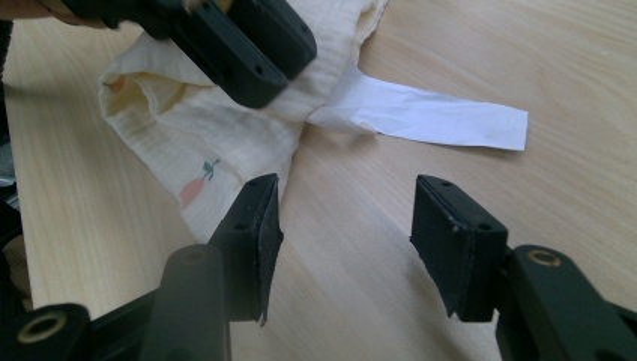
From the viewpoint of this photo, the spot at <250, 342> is 4.7 in away.
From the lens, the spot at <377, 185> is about 5.6 in away.
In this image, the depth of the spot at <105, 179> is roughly 7.0 in.
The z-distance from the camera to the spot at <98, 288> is 5.6 in.
